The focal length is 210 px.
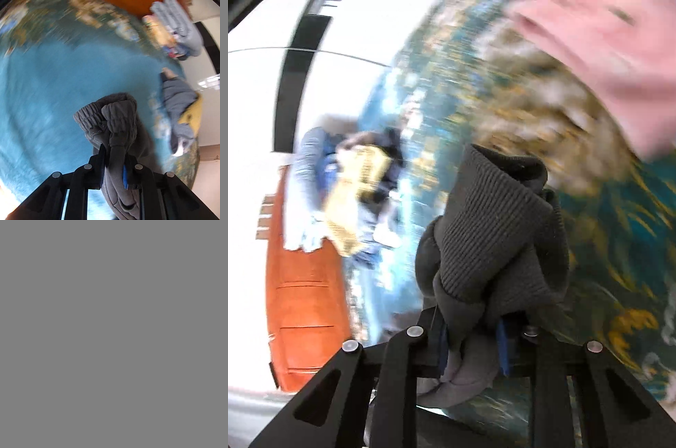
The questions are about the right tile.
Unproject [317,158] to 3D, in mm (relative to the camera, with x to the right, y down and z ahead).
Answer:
(-816, -398, 1043)

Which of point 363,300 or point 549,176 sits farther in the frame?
point 363,300

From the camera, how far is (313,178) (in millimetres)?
978

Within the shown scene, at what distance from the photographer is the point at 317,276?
3.665ft

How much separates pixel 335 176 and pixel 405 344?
126.8 cm

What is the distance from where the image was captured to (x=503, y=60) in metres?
0.259

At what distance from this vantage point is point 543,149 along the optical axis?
0.204 metres

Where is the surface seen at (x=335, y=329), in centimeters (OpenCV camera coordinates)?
(-72.2, 61.5, 102.8)

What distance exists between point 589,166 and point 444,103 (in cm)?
33.4

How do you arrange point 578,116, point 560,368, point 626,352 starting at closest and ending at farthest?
point 560,368 → point 626,352 → point 578,116

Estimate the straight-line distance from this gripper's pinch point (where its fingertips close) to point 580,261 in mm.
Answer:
110

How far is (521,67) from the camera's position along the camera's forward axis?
0.751 ft

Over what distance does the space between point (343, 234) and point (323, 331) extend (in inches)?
33.93

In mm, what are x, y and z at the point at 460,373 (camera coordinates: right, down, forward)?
(3, 77, 90)

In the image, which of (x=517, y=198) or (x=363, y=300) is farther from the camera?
(x=363, y=300)

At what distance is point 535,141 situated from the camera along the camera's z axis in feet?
0.696

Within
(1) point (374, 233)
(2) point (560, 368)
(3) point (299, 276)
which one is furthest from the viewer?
(3) point (299, 276)

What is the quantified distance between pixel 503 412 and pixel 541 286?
0.275 metres

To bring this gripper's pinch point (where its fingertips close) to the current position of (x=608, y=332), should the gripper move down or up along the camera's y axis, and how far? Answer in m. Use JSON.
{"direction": "down", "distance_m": 0.049}

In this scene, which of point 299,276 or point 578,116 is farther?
point 299,276

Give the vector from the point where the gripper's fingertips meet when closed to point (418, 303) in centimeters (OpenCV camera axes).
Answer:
(-8.4, 11.9, 29.2)

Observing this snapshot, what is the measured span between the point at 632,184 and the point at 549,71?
0.577 feet

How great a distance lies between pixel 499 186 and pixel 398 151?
1.781 feet

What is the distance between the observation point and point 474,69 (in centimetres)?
31.8

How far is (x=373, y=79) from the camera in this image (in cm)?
125.2

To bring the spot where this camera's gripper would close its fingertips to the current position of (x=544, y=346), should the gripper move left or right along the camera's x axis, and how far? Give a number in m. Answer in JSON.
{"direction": "right", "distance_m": 0.021}

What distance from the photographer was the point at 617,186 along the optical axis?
5.43 inches
